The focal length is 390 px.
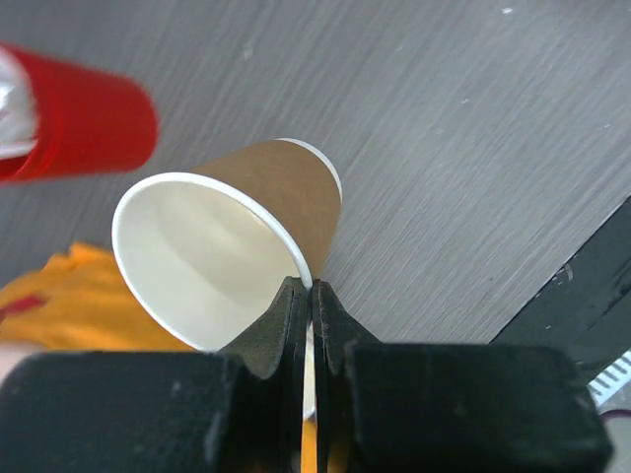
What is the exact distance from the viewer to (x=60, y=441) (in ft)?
0.10

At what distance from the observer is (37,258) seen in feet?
1.60

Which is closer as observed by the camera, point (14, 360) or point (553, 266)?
point (14, 360)

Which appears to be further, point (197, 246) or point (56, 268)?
point (56, 268)

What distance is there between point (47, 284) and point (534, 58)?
0.53 m

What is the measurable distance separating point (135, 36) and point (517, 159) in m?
0.41

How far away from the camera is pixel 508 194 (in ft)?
1.22

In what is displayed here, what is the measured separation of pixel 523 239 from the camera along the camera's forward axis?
0.38 meters

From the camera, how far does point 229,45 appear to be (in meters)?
0.39

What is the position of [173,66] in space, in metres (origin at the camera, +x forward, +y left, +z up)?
(0.401, 0.150, 0.180)

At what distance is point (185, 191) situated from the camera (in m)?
0.17

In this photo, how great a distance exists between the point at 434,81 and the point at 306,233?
0.29 metres

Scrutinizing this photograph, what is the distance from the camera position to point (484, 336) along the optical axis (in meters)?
0.41

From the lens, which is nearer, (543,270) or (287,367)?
(287,367)

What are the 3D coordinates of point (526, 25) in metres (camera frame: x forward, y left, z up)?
(0.337, -0.186, 0.188)

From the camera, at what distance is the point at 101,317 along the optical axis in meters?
0.37

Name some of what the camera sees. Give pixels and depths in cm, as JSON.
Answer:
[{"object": "tan-brown paper cup", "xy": [267, 192], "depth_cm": 13.1}]

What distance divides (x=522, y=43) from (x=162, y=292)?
14.27 inches
